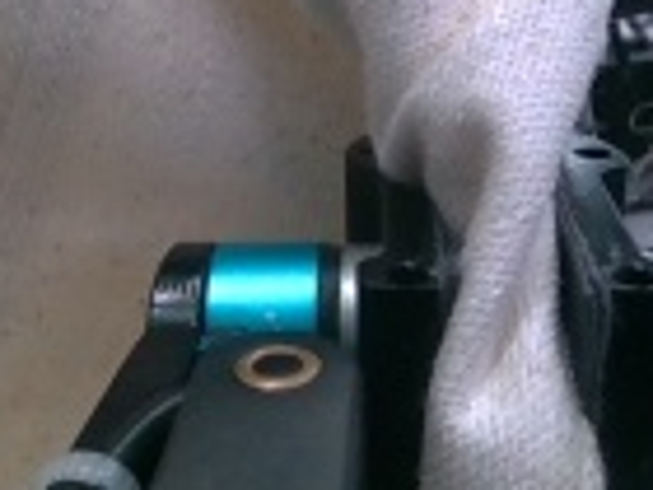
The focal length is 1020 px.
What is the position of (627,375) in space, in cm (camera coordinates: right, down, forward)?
(2.5, 1.1, 8.4)

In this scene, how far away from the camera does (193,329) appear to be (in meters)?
0.087

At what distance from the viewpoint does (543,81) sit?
83 millimetres

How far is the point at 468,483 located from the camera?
0.261 feet

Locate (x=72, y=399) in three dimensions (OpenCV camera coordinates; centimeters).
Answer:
(-4.2, 2.5, 17.3)

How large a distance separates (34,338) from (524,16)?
114 mm

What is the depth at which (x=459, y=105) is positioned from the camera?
84mm

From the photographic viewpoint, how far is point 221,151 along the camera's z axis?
0.165 metres

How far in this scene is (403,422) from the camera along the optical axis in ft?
0.285

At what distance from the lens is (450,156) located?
8.6 cm

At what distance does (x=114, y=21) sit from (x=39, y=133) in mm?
22

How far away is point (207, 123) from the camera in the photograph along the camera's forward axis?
6.44 inches

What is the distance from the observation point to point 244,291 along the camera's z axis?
3.45 inches

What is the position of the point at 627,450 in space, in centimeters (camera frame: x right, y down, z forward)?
(2.6, 1.7, 8.6)
